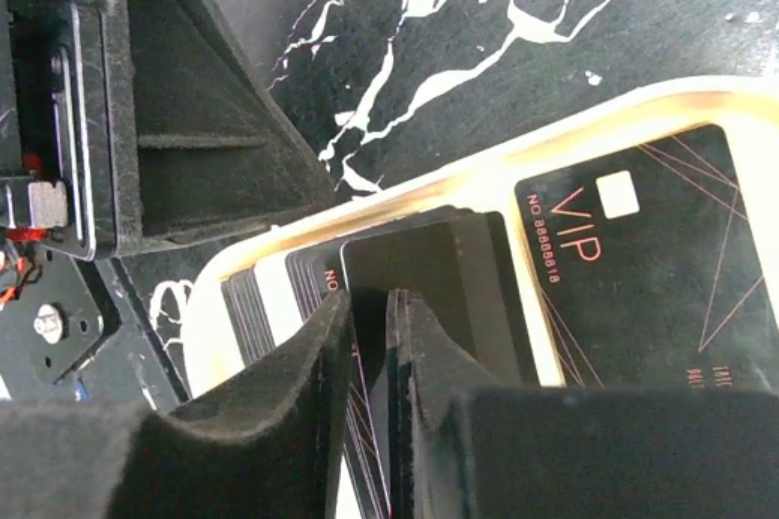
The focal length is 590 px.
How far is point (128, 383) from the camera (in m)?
0.281
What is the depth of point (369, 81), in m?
0.195
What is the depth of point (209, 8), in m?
0.138
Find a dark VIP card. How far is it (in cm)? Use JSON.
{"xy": [637, 231], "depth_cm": 15.0}
